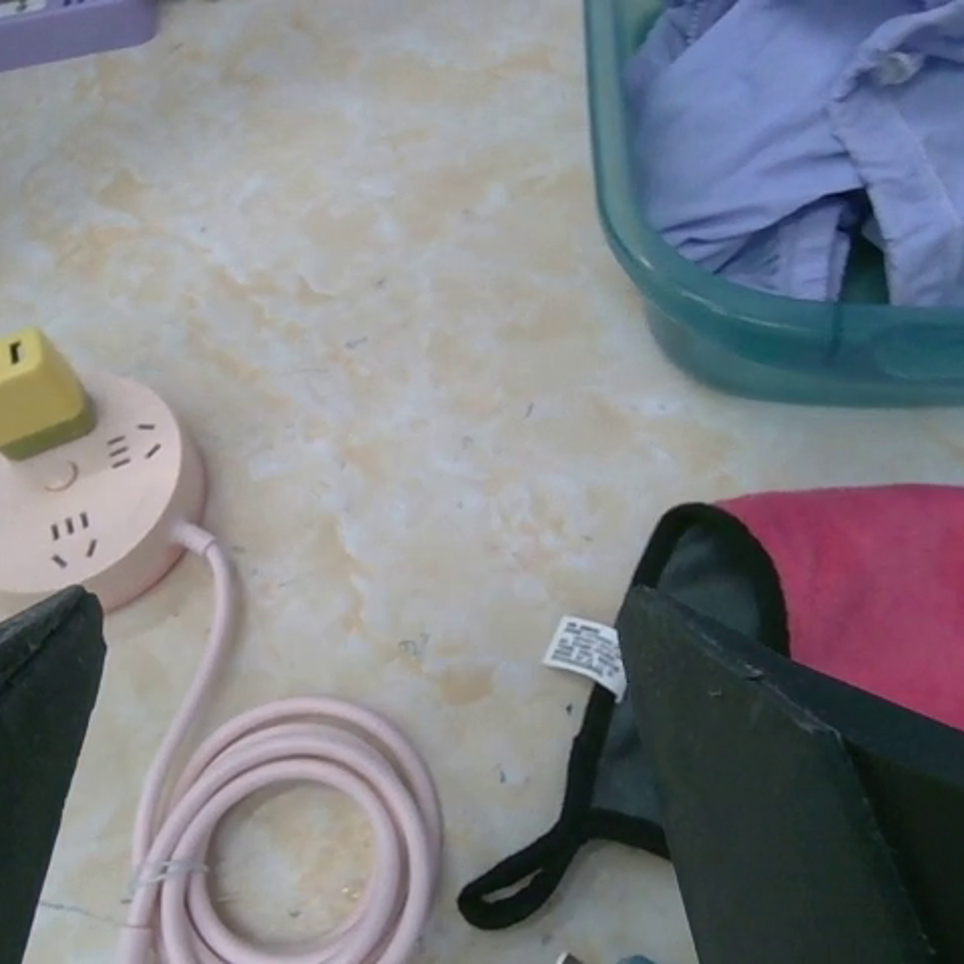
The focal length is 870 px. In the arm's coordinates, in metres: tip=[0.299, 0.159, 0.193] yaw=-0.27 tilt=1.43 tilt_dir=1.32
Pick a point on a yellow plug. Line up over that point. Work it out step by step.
Yellow plug: at (19, 396)
Spot straight below the gripper: (435, 821)
Error right in the image ≈ -0.158 m
Error up in the image ≈ 0.150 m
Image right, in the arm's axes = (cos(yaw), sin(yaw)) = (cos(-0.27), sin(-0.27)) = (0.964, -0.267)
Image up, in the arm's axes = (-sin(yaw), cos(yaw)) = (0.267, 0.964)
Move = error right × image right + error up × image up = -0.158 × (0.964, -0.267) + 0.150 × (0.267, 0.964) = (-0.112, 0.187) m
New position = tip + move = (0.299, 0.159) + (-0.112, 0.187) = (0.187, 0.346) m
Distance to move = √((-0.112)² + 0.187²) = 0.218 m
Lined up to begin with (within 0.02 m)? 0.218 ≥ 0.02, so no
